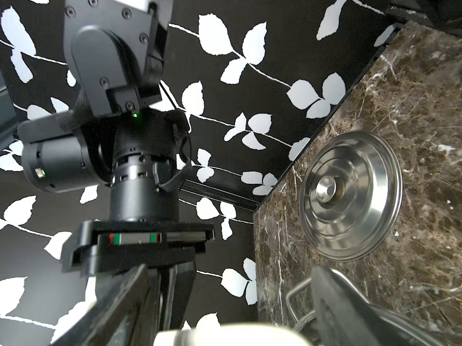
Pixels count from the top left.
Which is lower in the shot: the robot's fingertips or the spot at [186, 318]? In the shot, the spot at [186, 318] appears lower than the robot's fingertips.
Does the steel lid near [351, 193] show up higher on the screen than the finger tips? Yes.
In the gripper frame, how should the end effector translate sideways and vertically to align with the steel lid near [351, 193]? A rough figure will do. The sideways and vertical offset from the gripper's axis to the steel lid near [351, 193] is 24 centimeters to the right and 14 centimeters down.
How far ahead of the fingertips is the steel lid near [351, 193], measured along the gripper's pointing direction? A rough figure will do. Something like 26 centimeters.
